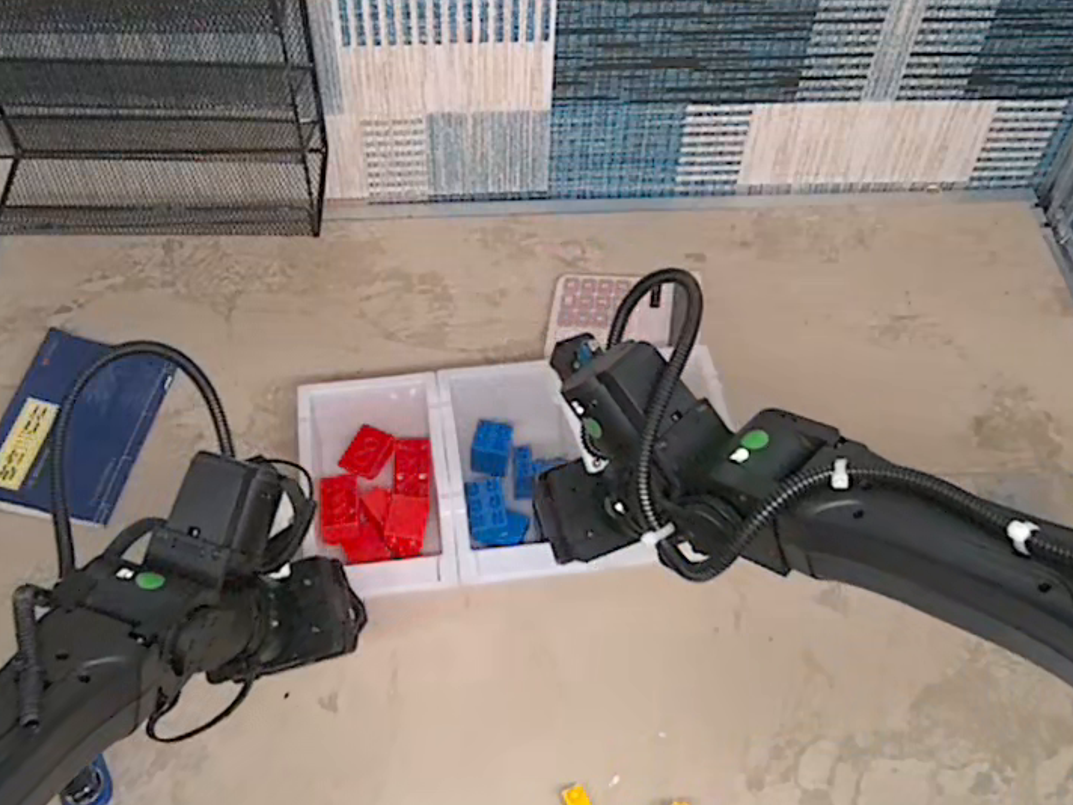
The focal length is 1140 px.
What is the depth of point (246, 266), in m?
1.19
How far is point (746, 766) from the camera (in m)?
0.86
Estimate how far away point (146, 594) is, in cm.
61.2
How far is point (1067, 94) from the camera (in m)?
1.17
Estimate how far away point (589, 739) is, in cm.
87.6
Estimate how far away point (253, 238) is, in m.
1.21
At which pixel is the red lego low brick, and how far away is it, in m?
(413, 480), 0.996 m
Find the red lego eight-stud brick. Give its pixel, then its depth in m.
(403, 525), 0.952 m
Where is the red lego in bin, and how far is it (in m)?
(363, 453), 1.009 m
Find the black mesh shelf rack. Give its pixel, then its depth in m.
(79, 61), 1.117 m
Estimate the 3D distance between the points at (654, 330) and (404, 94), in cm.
34.8
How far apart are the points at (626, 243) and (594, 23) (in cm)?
23.0
